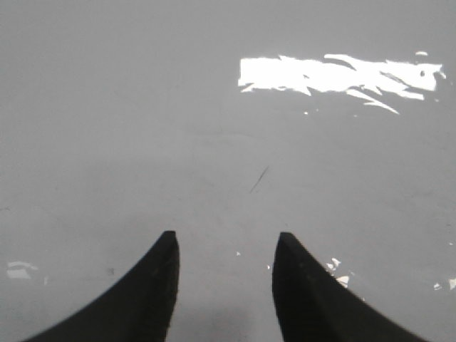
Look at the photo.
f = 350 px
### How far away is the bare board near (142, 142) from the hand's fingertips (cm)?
about 8.8 centimeters

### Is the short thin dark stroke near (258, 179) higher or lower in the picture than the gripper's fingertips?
higher

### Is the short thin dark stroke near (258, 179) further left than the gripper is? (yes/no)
no

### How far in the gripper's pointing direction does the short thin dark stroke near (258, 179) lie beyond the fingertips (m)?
about 0.067 meters

